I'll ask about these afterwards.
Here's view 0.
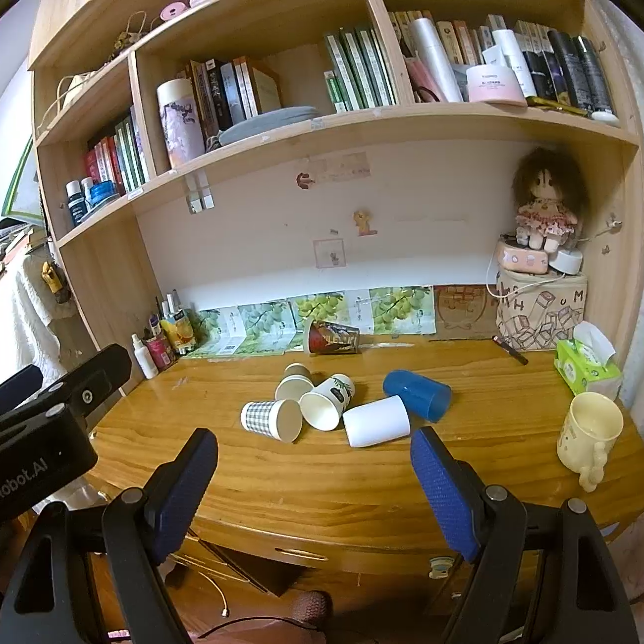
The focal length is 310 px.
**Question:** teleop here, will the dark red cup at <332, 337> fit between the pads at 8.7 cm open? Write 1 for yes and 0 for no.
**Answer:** 1

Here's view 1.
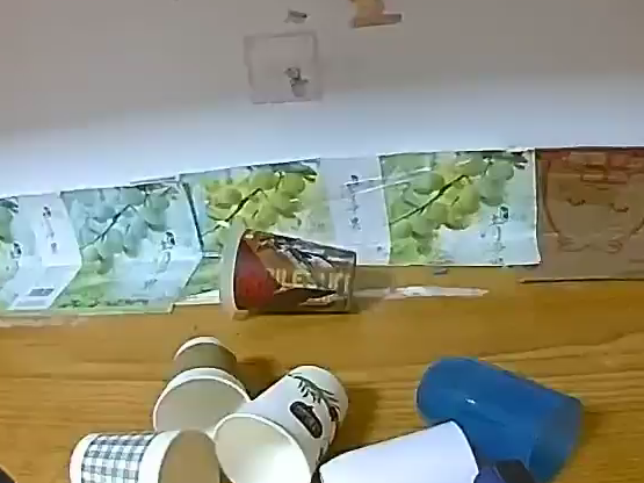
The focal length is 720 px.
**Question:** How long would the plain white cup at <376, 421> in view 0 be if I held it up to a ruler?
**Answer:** Approx. 9.1 cm

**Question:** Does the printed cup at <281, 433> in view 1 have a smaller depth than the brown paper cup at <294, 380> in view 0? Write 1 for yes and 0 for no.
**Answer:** 1

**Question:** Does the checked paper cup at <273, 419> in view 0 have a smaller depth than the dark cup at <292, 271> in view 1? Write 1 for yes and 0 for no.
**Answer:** 1

